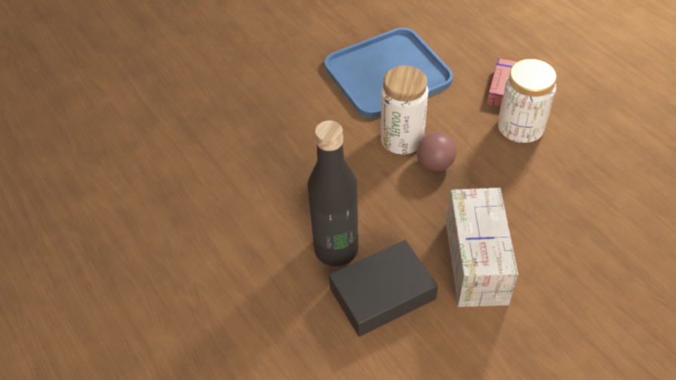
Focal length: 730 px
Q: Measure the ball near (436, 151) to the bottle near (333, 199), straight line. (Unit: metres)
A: The real-world distance between the ball near (436, 151) and the bottle near (333, 199) is approximately 0.227 m.
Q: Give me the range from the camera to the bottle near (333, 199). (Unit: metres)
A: In camera coordinates, the bottle near (333, 199) has a depth of 0.862 m.
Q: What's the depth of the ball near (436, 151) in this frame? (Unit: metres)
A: The camera sees the ball near (436, 151) at a depth of 1.026 m.
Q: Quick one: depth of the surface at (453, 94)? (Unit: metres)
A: Measured from the camera, the surface at (453, 94) is 1.166 m away.
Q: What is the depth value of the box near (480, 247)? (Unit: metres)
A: The camera is separated from the box near (480, 247) by 0.893 m.
